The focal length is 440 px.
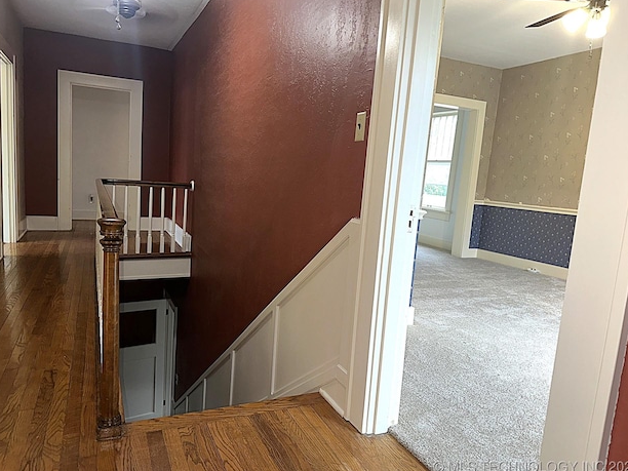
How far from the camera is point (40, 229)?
5856mm

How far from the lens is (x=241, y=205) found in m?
3.30

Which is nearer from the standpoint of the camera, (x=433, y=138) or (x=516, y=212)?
(x=516, y=212)

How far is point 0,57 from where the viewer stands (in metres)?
4.20

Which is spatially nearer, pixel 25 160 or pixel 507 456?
pixel 507 456

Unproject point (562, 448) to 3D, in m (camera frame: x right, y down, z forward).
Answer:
(0.56, 0.48, 0.99)

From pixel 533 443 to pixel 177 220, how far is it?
4857mm

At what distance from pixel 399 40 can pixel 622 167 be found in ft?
3.18

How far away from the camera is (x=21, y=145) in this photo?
5.32 metres

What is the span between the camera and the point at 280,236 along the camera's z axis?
2622 mm

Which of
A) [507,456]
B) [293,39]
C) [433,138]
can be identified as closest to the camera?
[507,456]

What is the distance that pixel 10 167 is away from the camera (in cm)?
474

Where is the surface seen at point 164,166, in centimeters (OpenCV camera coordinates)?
(-214, -99, 636)

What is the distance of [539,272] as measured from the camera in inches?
209

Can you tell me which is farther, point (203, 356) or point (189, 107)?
point (189, 107)

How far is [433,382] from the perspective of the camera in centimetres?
227

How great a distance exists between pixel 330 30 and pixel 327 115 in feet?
1.31

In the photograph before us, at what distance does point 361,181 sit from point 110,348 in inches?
46.5

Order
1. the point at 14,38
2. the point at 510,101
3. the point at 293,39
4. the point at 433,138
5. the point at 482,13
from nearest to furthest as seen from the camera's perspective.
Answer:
the point at 293,39 → the point at 482,13 → the point at 14,38 → the point at 510,101 → the point at 433,138

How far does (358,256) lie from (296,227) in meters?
0.68

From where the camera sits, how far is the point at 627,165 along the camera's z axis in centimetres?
88

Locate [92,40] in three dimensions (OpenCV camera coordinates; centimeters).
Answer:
(-286, -252, 573)

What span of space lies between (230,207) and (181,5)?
2.38 m
